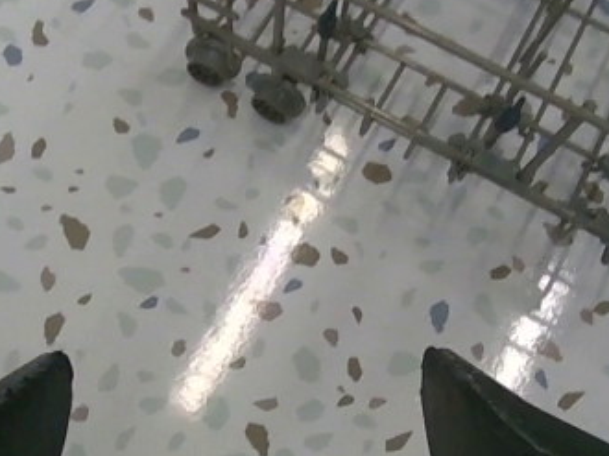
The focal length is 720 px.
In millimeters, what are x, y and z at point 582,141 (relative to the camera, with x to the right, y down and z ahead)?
(181, -56, 475)

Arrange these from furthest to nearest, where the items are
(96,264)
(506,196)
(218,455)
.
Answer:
(506,196) → (96,264) → (218,455)

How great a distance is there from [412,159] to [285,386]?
164 mm

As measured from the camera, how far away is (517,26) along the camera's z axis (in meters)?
0.498

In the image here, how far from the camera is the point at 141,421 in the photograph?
39.9 cm

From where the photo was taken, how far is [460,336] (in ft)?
1.408

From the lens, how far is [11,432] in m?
0.112

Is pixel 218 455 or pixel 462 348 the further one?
pixel 462 348

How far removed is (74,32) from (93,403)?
0.239m

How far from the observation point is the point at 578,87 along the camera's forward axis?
487 millimetres

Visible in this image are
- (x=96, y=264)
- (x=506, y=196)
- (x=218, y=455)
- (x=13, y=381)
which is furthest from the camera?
(x=506, y=196)

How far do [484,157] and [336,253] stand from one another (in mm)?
109

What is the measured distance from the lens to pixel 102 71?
0.462 m

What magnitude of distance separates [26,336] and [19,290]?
0.092ft

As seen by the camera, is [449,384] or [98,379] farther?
[98,379]

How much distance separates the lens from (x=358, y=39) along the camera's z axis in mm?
438

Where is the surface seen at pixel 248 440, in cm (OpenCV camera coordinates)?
(-3.2, 11.9, 40.1)

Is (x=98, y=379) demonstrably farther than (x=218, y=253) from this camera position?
No

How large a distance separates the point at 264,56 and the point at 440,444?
11.59 inches

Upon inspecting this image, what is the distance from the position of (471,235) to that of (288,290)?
0.119 meters

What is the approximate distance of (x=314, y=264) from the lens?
435 millimetres

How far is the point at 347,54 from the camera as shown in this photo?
1.570 feet

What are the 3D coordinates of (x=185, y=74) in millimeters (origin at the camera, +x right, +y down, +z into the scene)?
(-77, -99, 466)
